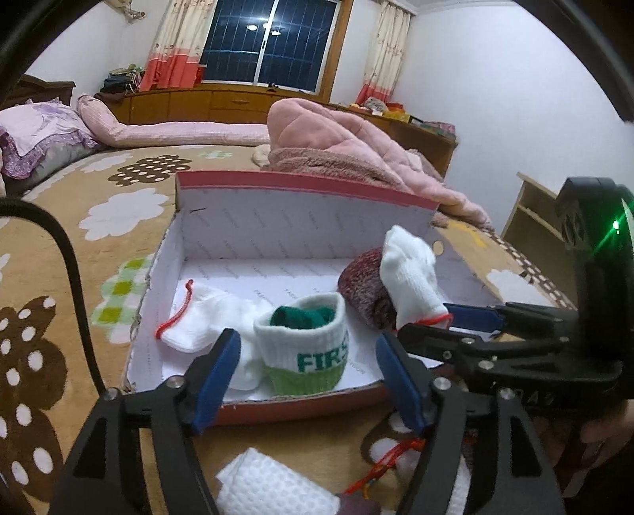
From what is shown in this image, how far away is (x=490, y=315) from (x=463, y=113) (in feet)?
6.956

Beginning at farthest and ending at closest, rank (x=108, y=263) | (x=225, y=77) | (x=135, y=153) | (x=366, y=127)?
1. (x=225, y=77)
2. (x=135, y=153)
3. (x=366, y=127)
4. (x=108, y=263)

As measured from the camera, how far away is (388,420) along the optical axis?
0.130 metres

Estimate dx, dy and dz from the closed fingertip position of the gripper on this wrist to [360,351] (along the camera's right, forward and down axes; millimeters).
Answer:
(41, 43, 26)

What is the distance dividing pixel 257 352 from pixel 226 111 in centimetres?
219.5

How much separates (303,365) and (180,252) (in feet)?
0.520

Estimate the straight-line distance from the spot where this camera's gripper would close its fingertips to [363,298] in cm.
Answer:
7.0

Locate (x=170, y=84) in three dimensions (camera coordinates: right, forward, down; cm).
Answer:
(-118.4, 139.3, -162.8)

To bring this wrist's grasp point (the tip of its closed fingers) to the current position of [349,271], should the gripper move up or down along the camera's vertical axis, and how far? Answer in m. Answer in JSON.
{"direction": "up", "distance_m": 0.034}

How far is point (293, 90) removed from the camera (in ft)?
6.989

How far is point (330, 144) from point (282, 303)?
0.987ft

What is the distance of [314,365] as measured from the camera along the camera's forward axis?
113 millimetres

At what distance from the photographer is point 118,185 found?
0.374 metres

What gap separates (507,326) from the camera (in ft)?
0.420

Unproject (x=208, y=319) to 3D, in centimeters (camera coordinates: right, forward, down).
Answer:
(-5.9, 13.7, 3.0)

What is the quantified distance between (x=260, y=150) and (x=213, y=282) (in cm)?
53.4

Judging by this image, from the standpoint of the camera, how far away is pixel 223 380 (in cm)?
8.7

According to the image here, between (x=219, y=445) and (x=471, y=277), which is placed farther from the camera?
(x=471, y=277)

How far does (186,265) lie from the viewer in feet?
0.710

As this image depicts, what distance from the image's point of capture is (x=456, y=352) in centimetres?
9.7

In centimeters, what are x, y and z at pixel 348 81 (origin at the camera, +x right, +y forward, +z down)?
(45.8, 203.1, -206.8)

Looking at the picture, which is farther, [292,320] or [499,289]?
[499,289]

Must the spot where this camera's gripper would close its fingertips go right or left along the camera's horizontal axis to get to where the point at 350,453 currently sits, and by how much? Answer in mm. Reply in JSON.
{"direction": "right", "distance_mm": 26}

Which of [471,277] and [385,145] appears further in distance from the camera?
[385,145]

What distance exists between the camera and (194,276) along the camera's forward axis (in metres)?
0.207

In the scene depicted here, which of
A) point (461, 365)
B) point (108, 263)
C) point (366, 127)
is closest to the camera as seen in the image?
point (461, 365)

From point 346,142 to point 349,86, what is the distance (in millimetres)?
2509
